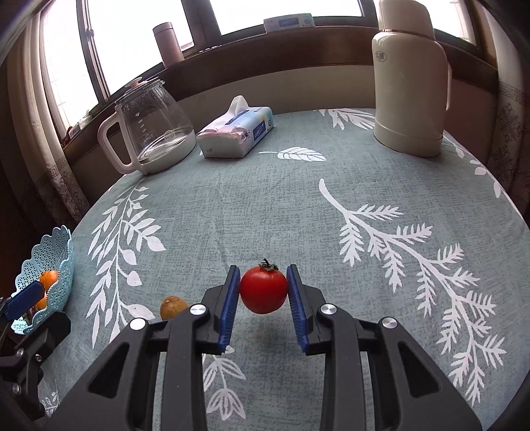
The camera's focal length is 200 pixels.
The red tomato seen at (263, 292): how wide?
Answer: 2.9 centimetres.
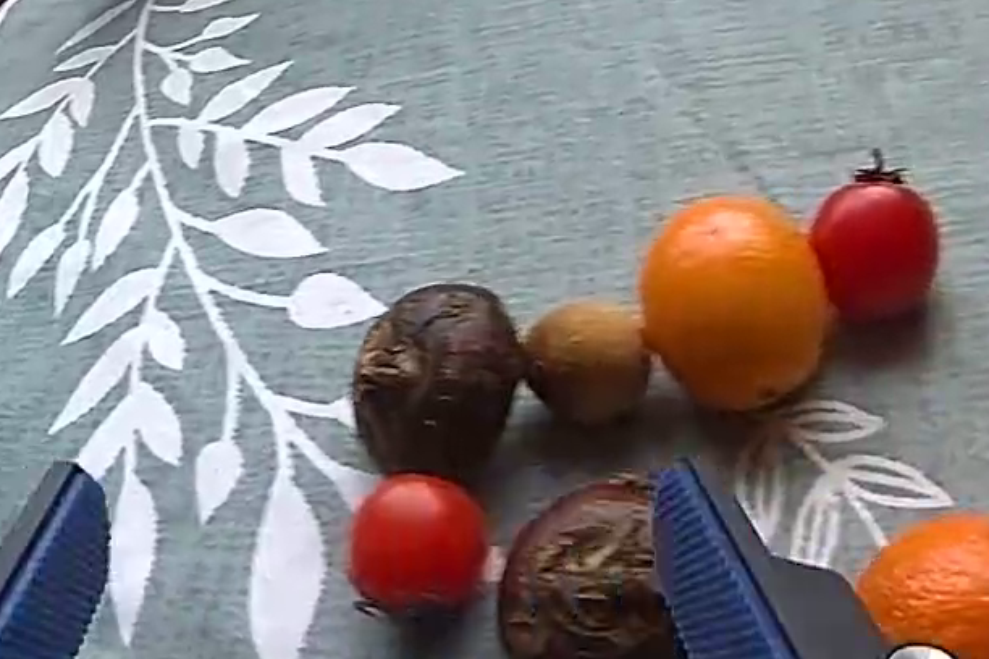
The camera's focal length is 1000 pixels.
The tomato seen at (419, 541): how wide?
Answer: 2.7 centimetres.
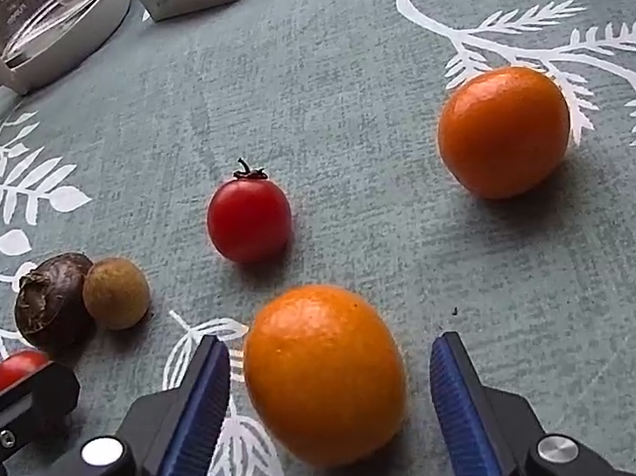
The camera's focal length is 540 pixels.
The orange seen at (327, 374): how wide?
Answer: 3.5 centimetres.
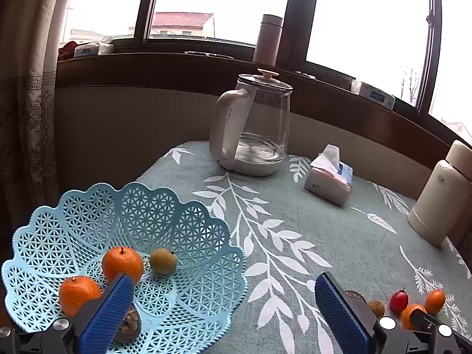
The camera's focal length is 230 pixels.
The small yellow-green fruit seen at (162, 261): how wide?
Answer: 2.9 centimetres.
